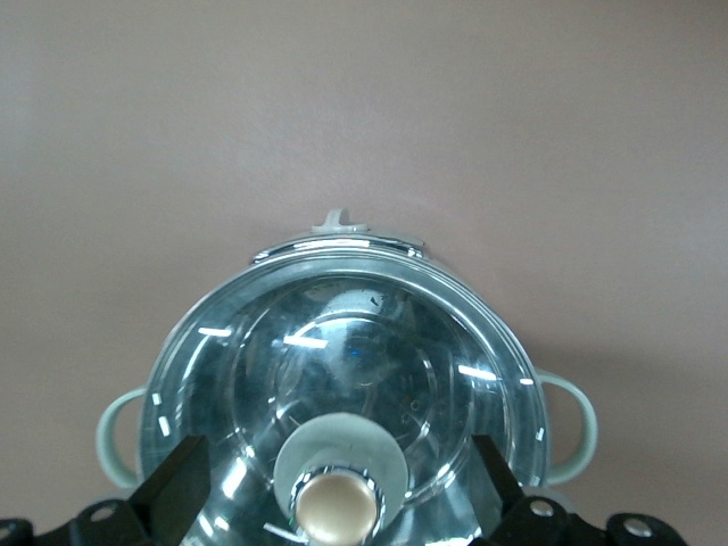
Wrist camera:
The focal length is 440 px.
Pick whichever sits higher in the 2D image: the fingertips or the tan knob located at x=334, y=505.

The fingertips.

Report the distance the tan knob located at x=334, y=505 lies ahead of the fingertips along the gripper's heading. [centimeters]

About 3.3 cm.

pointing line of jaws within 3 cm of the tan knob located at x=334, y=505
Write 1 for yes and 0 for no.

0

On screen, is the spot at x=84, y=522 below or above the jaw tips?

Below.

